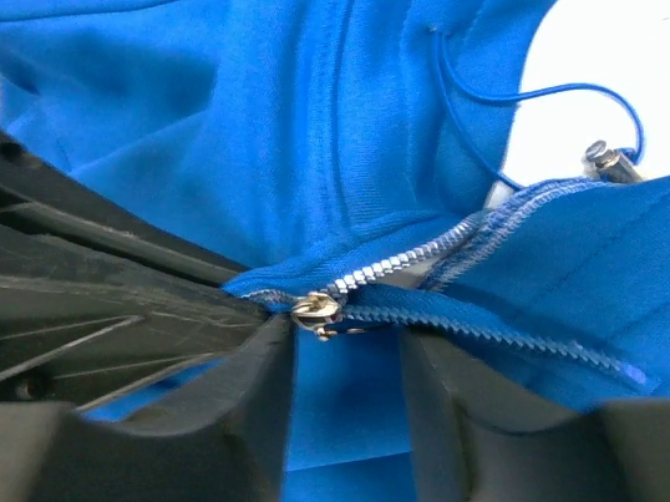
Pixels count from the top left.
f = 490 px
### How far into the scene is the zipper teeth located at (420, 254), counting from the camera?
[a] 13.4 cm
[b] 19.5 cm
[a]

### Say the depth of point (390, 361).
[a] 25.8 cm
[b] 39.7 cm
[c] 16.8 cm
[c]

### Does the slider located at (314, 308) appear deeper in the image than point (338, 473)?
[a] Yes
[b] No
[b]

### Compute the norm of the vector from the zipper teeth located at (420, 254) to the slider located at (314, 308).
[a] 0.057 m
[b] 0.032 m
[b]

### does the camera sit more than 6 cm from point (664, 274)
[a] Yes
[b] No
[a]

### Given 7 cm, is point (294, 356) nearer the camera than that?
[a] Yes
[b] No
[b]

